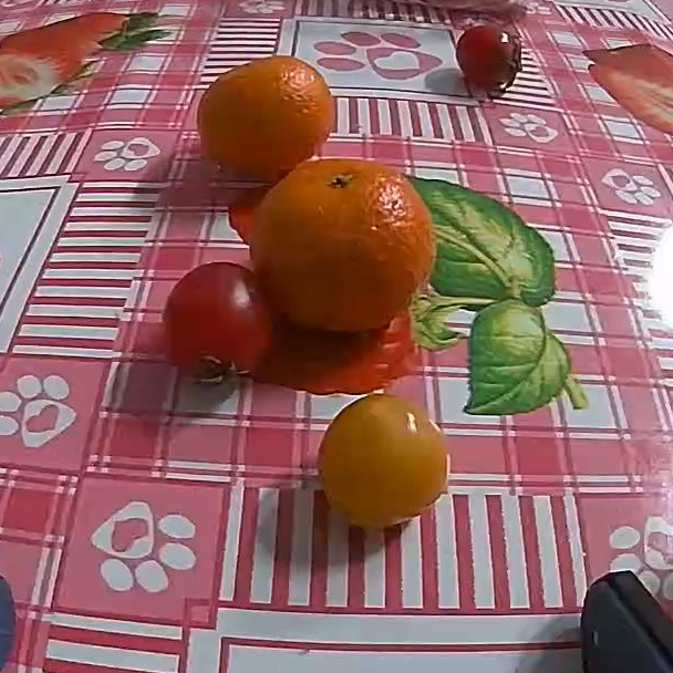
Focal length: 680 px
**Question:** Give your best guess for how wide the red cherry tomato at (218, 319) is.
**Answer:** 2.1 centimetres

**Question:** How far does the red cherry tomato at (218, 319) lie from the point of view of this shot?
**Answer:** 13.2 centimetres

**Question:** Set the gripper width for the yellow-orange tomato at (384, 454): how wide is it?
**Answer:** 2.2 centimetres

